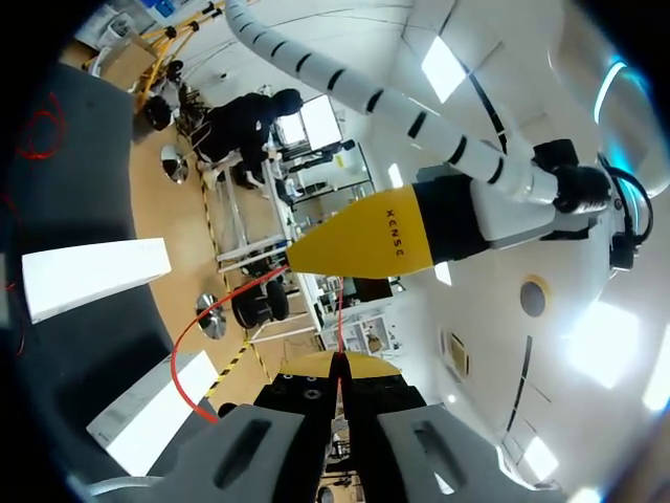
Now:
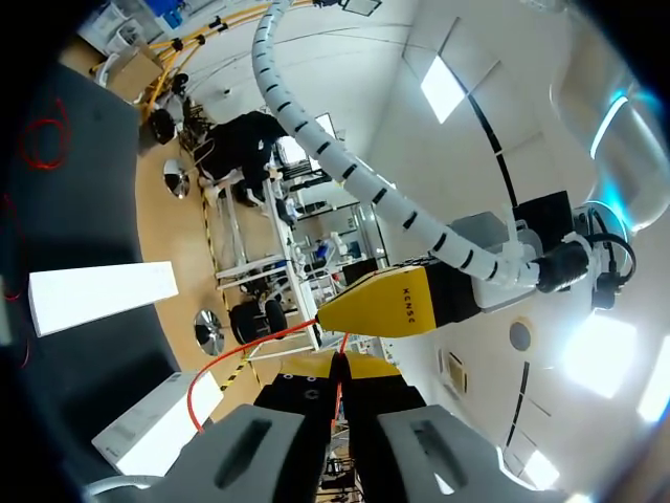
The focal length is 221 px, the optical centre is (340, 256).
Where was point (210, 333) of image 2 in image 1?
[212, 317]
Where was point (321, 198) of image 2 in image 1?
[322, 179]
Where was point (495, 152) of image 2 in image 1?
[498, 132]
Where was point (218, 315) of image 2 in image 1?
[219, 299]
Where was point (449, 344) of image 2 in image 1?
[451, 325]
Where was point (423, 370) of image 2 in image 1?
[425, 351]
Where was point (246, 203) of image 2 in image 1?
[246, 186]
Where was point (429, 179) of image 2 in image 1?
[431, 159]
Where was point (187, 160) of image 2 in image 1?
[185, 145]
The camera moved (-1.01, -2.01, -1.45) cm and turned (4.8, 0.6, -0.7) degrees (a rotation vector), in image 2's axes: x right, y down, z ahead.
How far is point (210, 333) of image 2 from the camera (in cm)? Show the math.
Match in image 1: (212, 317)
Lens distortion: too large to triangulate
Depth by eye ≈ 142.8 cm
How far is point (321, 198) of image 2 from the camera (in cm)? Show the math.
Match in image 1: (322, 179)
Lens distortion: small
With the camera's turn undone = (322, 179) rotated by (-4.8, -0.6, 0.7) degrees = (321, 199)
Parallax in y = 199 − 198 = 1 px, too small to triangulate
Depth by eye ≈ 530.9 cm
